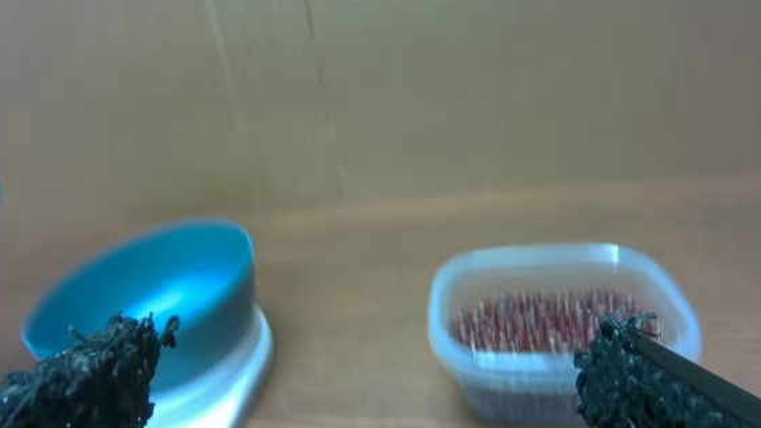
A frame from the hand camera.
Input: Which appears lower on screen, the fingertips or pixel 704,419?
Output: pixel 704,419
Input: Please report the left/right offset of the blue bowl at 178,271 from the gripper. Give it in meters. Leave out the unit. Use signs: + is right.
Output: -0.193
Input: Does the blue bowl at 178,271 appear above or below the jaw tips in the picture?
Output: above
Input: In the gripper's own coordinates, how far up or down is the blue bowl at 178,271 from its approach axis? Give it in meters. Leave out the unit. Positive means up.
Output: -0.187
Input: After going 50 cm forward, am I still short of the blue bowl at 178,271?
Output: no
